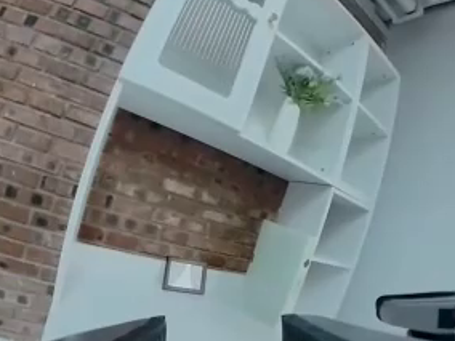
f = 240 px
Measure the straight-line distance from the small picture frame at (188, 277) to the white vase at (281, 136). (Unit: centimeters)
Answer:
58.3
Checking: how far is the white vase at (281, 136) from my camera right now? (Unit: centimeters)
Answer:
74.9
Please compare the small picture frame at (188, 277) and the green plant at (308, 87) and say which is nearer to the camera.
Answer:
green plant
